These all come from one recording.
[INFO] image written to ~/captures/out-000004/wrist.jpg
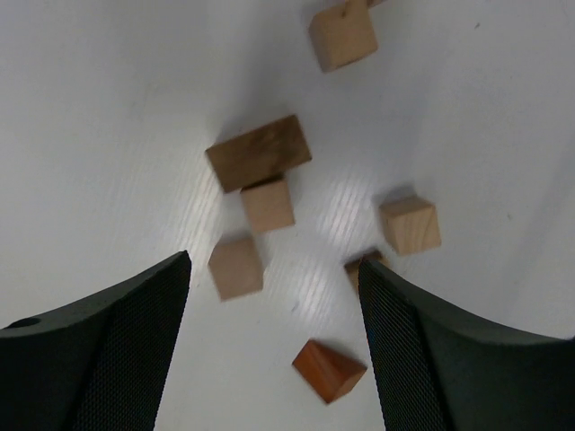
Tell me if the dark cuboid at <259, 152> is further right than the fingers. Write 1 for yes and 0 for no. 0
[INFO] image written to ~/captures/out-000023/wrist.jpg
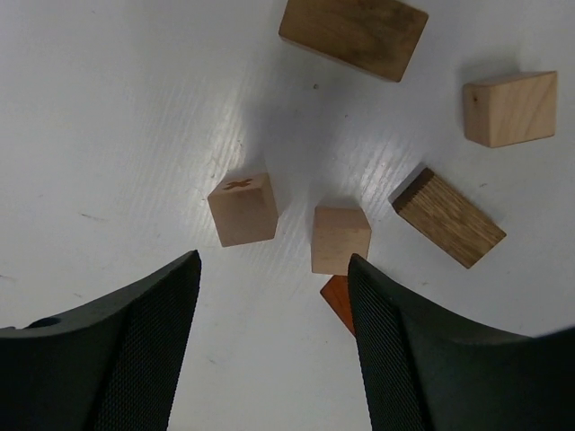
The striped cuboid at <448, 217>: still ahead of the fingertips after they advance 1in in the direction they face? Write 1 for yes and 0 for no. 1
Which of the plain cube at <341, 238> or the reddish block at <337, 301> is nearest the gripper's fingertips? The plain cube
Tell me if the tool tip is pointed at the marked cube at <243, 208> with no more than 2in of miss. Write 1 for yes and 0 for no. 1
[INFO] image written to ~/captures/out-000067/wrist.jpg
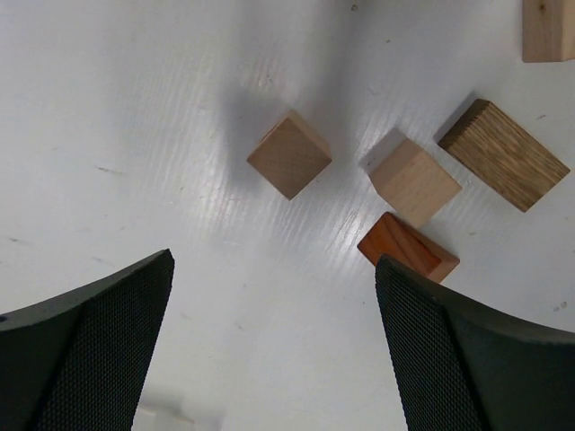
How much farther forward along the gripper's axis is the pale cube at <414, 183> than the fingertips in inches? 1.6in
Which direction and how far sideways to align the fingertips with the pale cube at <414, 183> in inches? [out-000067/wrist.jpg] Right by 2.6in
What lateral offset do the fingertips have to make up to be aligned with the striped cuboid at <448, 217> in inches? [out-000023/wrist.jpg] Right by 3.8in
